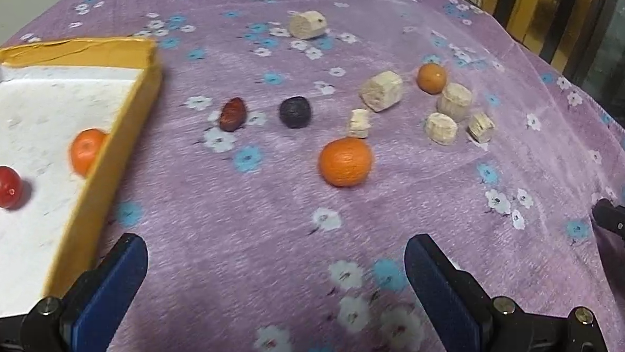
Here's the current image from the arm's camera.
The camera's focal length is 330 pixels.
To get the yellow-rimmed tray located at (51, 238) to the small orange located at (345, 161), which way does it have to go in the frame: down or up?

Up.

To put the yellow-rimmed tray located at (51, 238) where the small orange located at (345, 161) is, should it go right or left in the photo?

Right.

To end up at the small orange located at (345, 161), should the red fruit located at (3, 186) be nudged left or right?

Right.

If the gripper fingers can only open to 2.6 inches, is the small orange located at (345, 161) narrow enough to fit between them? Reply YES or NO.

YES.

